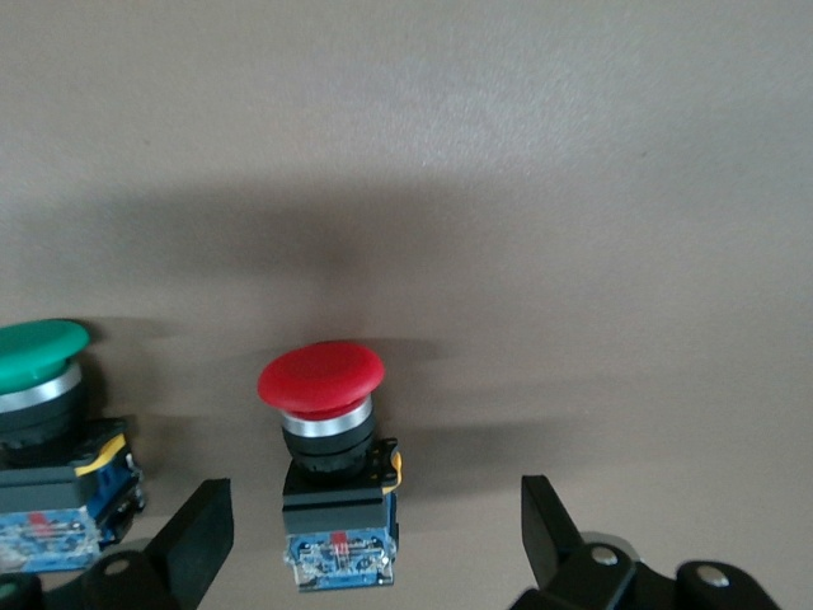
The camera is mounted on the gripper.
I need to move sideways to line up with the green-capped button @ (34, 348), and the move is 10 cm to the left.
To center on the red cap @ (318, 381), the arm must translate left.
